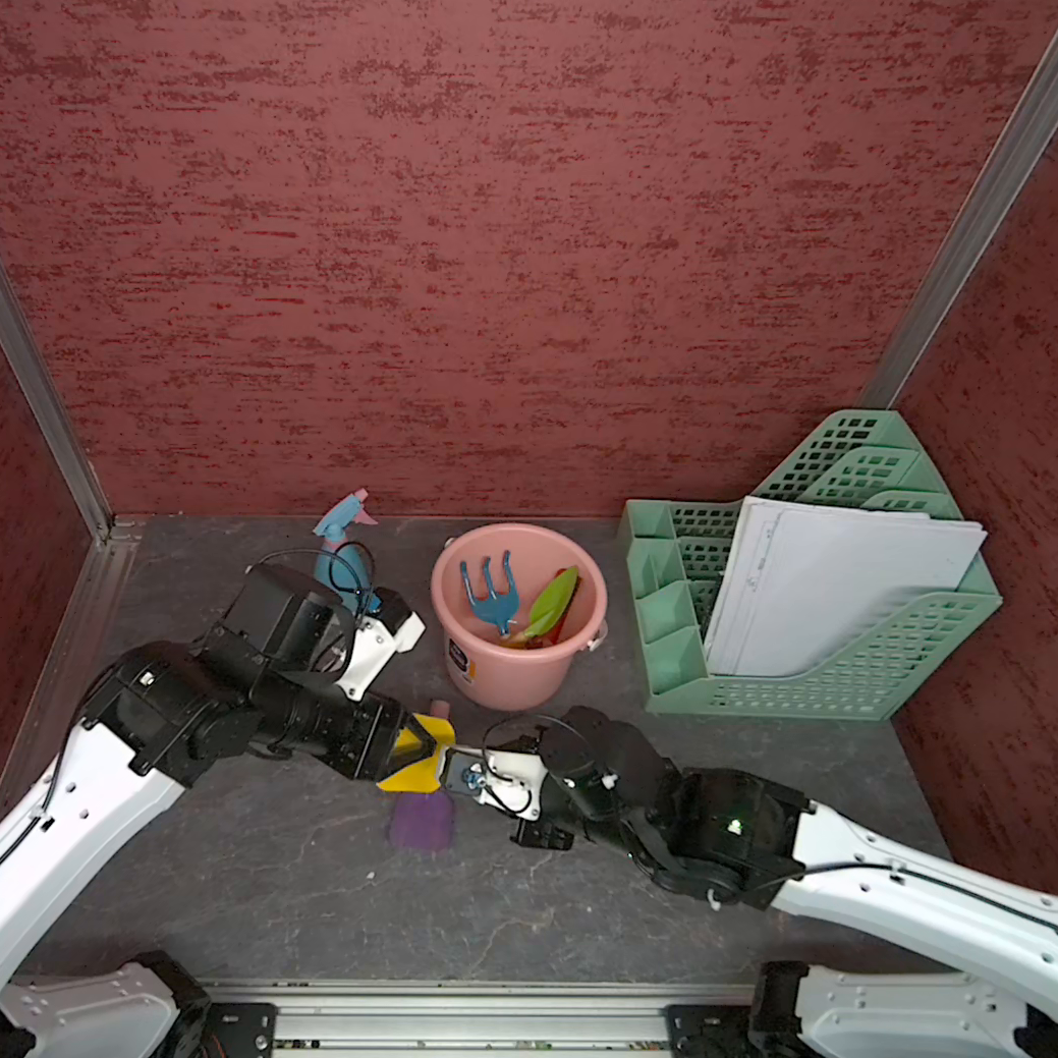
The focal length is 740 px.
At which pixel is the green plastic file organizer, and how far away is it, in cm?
(679, 551), 108.6 cm
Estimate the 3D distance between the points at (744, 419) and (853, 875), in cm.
81.9
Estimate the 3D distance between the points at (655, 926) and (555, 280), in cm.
78.8
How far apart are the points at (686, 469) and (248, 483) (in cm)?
71.4
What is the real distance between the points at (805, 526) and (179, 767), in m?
0.740
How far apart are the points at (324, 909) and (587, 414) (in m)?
0.770
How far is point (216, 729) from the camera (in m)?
0.450
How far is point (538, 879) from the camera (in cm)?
86.6
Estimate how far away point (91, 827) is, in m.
0.415
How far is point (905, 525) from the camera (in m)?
0.851
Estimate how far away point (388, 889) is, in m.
0.858
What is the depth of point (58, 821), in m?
0.414
